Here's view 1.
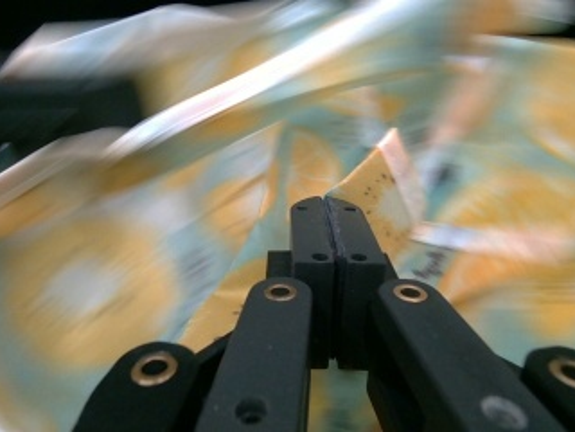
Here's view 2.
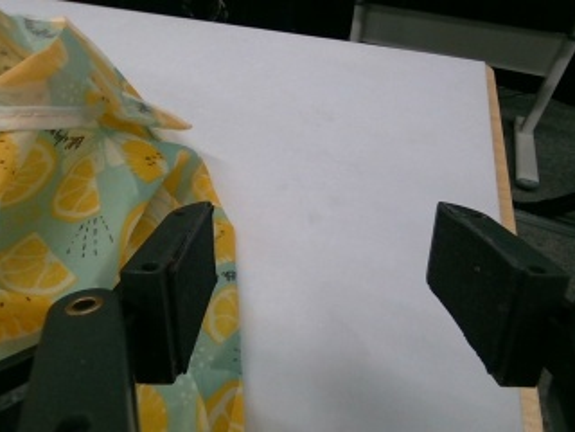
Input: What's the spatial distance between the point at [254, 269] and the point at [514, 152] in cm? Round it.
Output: Around 154 cm
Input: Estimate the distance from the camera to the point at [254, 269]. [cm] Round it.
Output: Around 19 cm
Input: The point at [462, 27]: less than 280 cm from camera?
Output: Yep
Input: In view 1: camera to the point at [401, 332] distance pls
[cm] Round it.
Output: Around 6 cm
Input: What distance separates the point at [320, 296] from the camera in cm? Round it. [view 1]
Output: Around 8 cm
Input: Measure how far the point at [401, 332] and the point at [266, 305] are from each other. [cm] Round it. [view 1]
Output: Around 2 cm
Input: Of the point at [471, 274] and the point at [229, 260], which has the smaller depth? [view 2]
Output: The point at [471, 274]
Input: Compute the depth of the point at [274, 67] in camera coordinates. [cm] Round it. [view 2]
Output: Around 36 cm
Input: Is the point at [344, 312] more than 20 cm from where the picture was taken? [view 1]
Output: Nope
